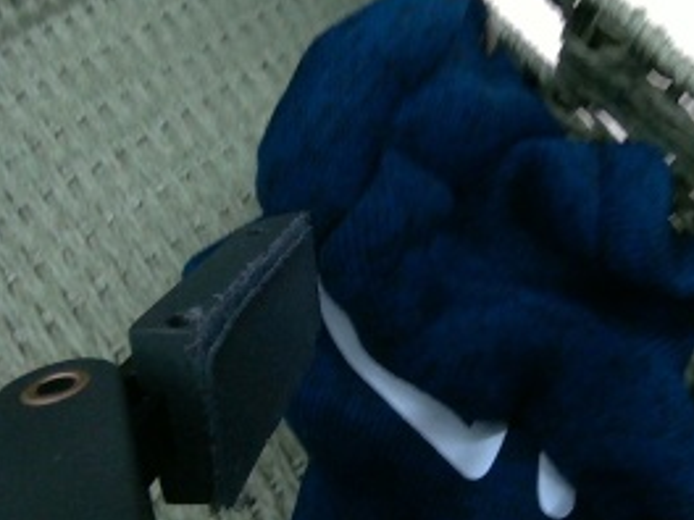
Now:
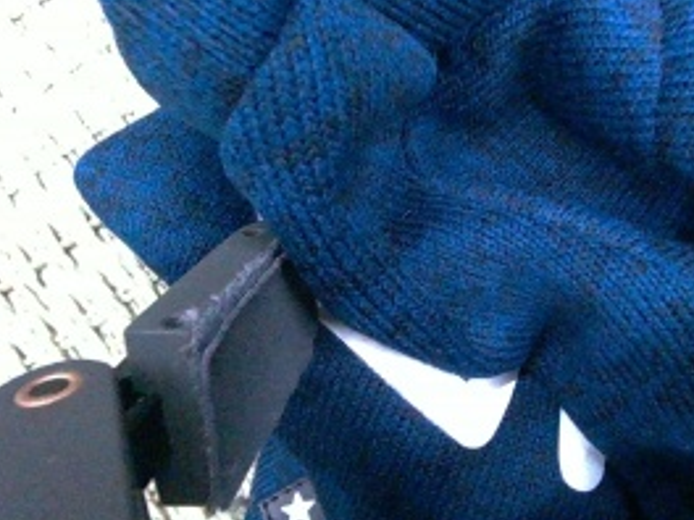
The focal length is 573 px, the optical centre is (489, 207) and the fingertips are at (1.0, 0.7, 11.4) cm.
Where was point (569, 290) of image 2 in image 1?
[543, 352]
